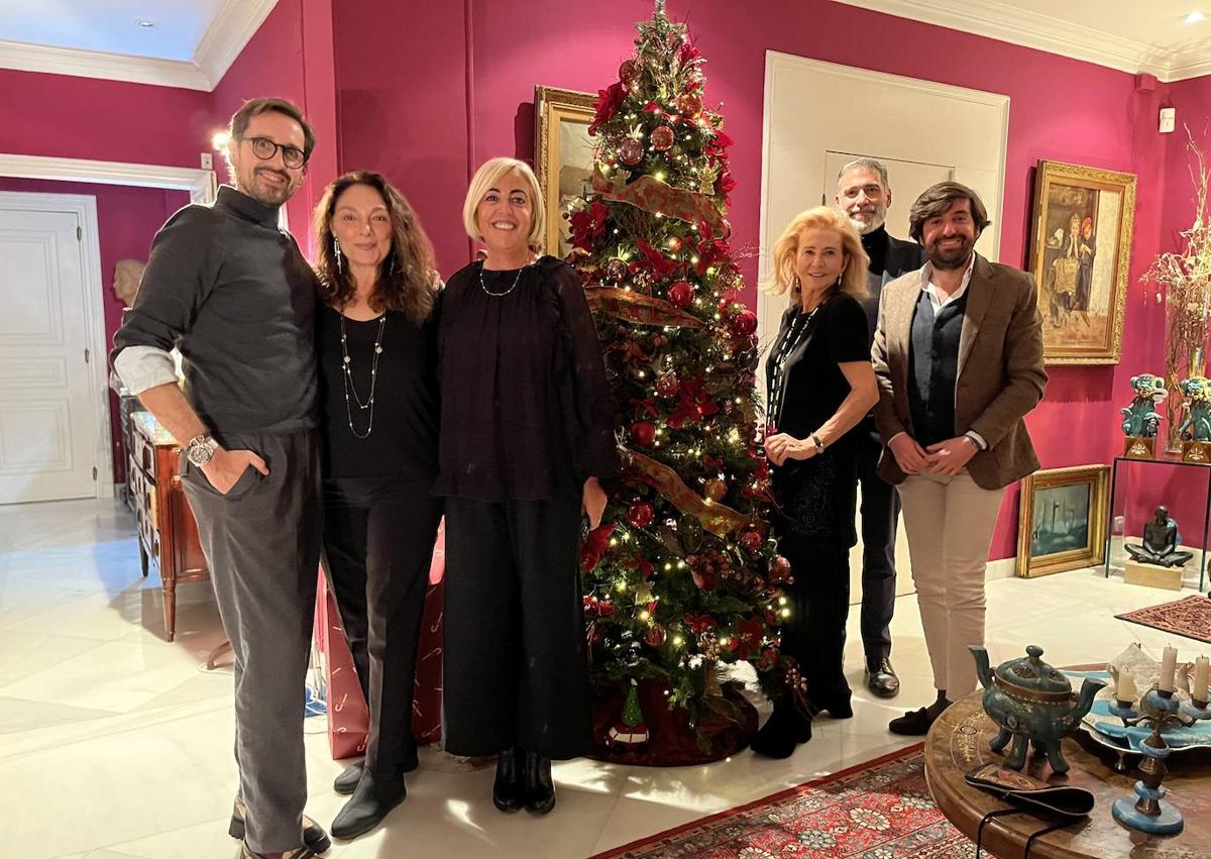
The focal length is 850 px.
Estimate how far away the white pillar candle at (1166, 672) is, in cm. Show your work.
Edge pixels: (1169, 646), (1166, 692)
True size ≈ 8.6 cm
Size in the image = √((1169 - 1166)² + (692 - 646)²) = 46 px
Depth = focal length × true size / size in the image = 850 × 8.6 / 46 = 158.9 cm
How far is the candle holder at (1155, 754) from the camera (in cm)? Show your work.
Edge pixels: (1151, 690), (1157, 836)
True size ≈ 23.9 cm
Size in the image = √((1157 - 1151)² + (836 - 690)²) = 146 px
Depth = focal length × true size / size in the image = 850 × 23.9 / 146 = 139.1 cm
